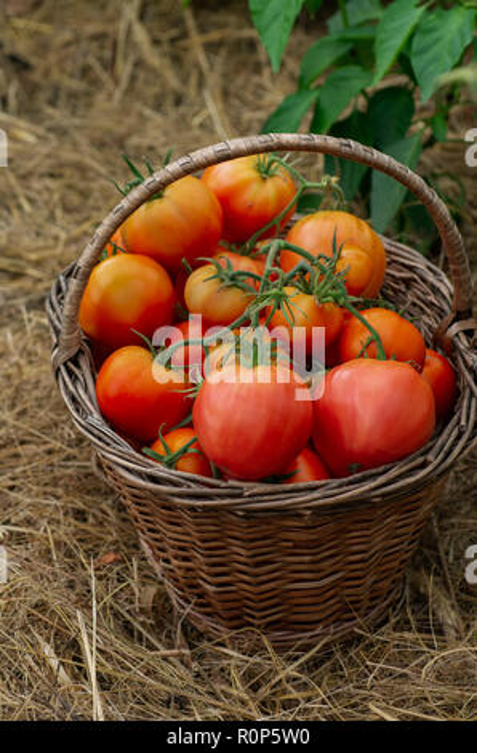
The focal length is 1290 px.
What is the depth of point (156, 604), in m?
1.00
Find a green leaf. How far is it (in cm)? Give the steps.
Position in the image: (389, 185)
Opposite edges: (375, 229), (413, 133)
Apparent span = √((413 − 375)² + (229 − 133)²) = 103 px
Actual span ≈ 9.5 cm
Distance from the camera = focal length × actual span ÷ apparent span = 1290 × 9.5 ÷ 103 = 119.0 cm
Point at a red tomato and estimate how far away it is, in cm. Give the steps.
Position in the image: (252, 420)
Opposite edges: (194, 425), (311, 414)
Apparent span = √((311 − 194)² + (425 − 414)²) = 118 px
Actual span ≈ 7.8 cm
Distance from the camera = focal length × actual span ÷ apparent span = 1290 × 7.8 ÷ 118 = 85.3 cm
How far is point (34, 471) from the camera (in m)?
1.14
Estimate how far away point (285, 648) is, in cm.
96.4
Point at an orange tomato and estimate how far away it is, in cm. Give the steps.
Position in the image: (140, 393)
Opposite edges: (104, 361), (175, 425)
Apparent span = √((175 − 104)² + (425 − 361)²) = 96 px
Actual span ≈ 7.0 cm
Distance from the camera = focal length × actual span ÷ apparent span = 1290 × 7.0 ÷ 96 = 94.1 cm
